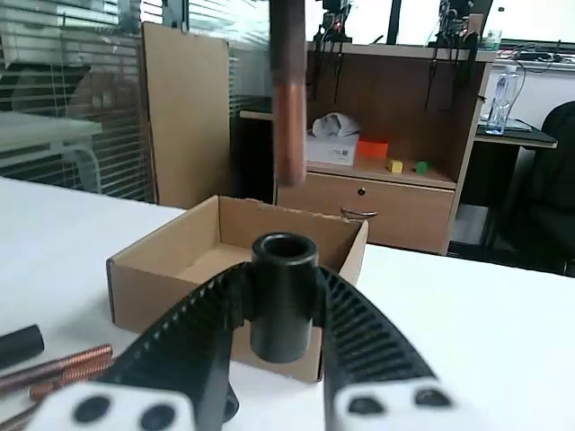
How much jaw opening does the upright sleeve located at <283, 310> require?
0.8 in.
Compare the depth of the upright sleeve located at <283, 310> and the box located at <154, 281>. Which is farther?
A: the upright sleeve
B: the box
B
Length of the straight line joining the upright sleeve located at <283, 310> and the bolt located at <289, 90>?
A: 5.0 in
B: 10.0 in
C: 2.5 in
C
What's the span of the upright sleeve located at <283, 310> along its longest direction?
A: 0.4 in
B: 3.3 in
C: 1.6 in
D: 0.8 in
C
